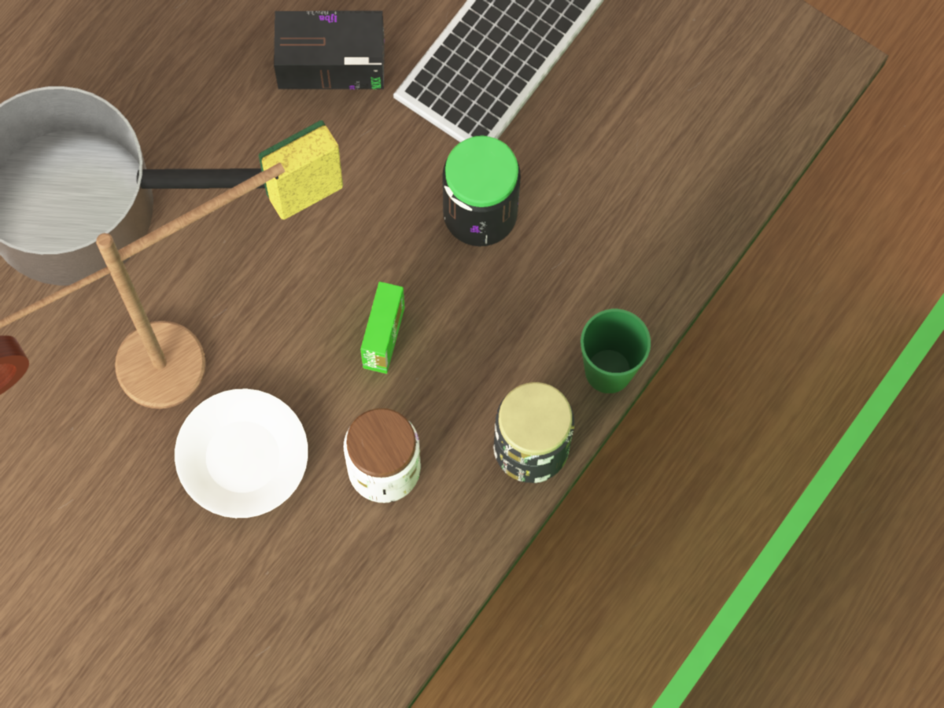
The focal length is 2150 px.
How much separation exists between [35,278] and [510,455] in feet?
1.943

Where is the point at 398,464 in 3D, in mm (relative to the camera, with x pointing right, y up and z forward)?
(-78, -117, 2277)

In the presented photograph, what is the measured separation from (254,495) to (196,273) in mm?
273

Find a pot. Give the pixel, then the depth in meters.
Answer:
(78, 182), 2.492 meters

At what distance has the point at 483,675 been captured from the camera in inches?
116.04

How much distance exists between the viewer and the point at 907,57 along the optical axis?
322.3cm

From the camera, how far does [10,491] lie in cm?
238.9

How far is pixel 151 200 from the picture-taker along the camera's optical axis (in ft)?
8.105

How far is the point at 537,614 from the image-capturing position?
297.3cm

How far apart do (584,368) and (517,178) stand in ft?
0.736

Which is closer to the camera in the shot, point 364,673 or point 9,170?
point 364,673

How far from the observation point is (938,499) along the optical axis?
3026 millimetres

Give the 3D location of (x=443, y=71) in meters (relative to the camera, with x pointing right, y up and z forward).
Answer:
(-0.034, 0.332, 2.523)

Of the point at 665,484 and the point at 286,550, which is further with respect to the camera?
the point at 665,484

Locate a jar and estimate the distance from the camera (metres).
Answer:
[533, 432], 2.279 metres

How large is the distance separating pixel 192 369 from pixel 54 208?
259 millimetres

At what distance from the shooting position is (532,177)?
2503 millimetres

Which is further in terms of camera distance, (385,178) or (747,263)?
(747,263)

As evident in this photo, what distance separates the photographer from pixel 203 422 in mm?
2400
